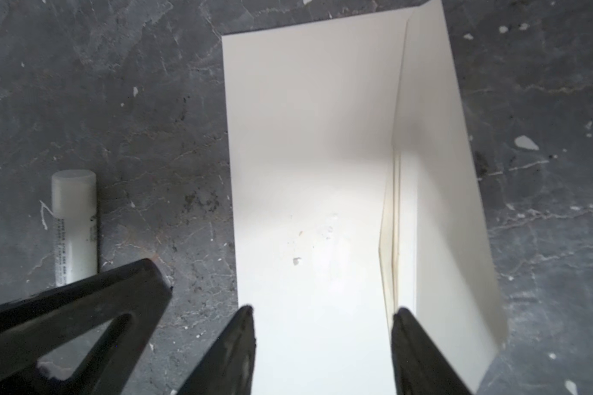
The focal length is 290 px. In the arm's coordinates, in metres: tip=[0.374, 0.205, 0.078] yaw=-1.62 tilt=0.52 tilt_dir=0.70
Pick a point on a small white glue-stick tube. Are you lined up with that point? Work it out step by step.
Small white glue-stick tube: at (73, 183)
Where the gripper would land: (364, 244)
Error right in the image ≈ -0.209 m
Error up in the image ≈ 0.021 m
Image right, in the arm's axes = (cos(yaw), sin(yaw)) = (cos(-1.62), sin(-1.62)) = (-0.049, -0.999)
Image up, in the arm's axes = (-sin(yaw), cos(yaw)) = (0.999, -0.049)
Move = error right × image right + error up × image up = -0.209 × (-0.049, -0.999) + 0.021 × (0.999, -0.049) = (0.031, 0.208) m
New position = tip + move = (0.374, 0.205) + (0.031, 0.208) = (0.405, 0.413) m
Length of the move = √(0.031² + 0.208²) = 0.210 m
Lined up (within 0.02 m)? 0.210 ≥ 0.02, so no
